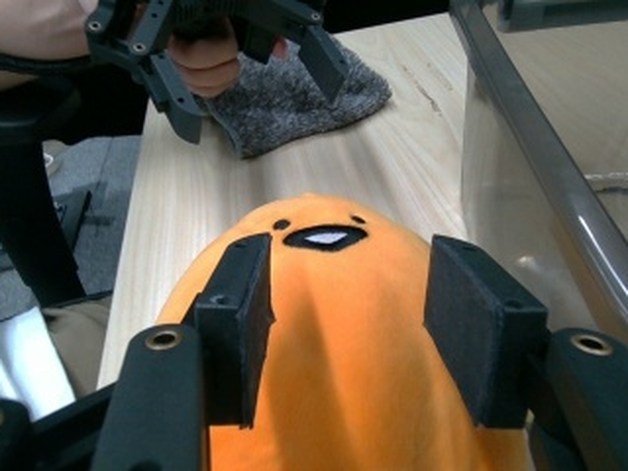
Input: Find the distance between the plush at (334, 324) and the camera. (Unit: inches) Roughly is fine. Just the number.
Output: 4
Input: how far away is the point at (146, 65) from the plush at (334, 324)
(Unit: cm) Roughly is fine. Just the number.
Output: 18
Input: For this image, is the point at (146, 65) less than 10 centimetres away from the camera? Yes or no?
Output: no
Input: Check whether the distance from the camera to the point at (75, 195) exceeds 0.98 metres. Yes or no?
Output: yes
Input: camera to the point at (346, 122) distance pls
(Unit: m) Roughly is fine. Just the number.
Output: 0.36
